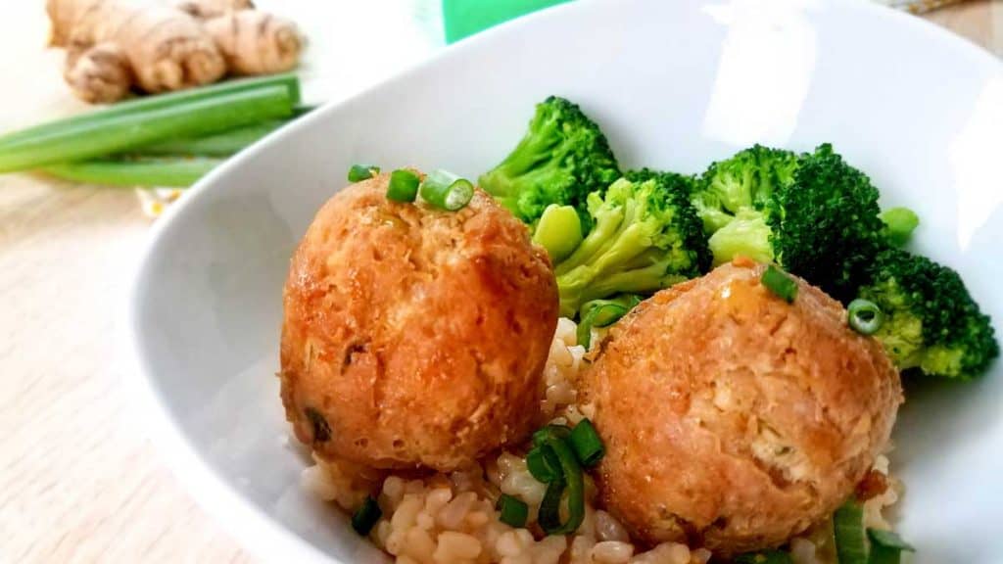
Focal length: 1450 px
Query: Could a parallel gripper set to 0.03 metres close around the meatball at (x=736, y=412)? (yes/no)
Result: No.
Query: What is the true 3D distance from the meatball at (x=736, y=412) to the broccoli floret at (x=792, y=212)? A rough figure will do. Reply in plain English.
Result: Straight-line distance, the meatball at (x=736, y=412) to the broccoli floret at (x=792, y=212): 0.07 metres.
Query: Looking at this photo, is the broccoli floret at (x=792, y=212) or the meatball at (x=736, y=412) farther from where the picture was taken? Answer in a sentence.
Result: Given the broccoli floret at (x=792, y=212) and the meatball at (x=736, y=412), the farther one from the lens is the broccoli floret.
